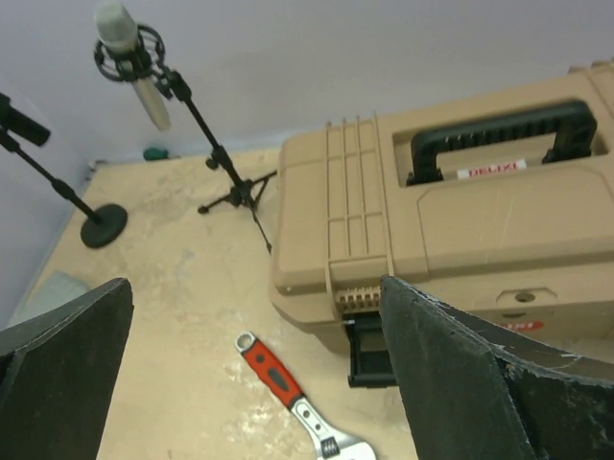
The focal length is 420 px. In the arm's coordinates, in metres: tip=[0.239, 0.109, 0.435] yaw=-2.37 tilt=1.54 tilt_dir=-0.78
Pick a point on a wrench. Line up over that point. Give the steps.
Wrench: pixel (274, 378)
Going straight down, the gripper lands: below the picture
Offset right in the picture ~ -0.125 m
Offset up in the picture ~ 0.147 m
Picture right, in the arm's axes = (cos(yaw), sin(yaw)) = (cos(-2.37), sin(-2.37)) = (-0.717, -0.697)
Picture up, in the arm's axes = (-sin(yaw), cos(yaw)) = (0.697, -0.717)
Move = offset right * picture right + offset up * picture up = -0.125 * (-0.717, -0.697) + 0.147 * (0.697, -0.717) = (0.192, -0.018) m
Target = tip + move = (0.239, 0.109) + (0.192, -0.018) = (0.431, 0.091) m
Length of the move = sqrt(0.192**2 + (-0.018)**2) = 0.193 m
Lined up before moving (within 0.02 m)? 0.193 >= 0.02, so no
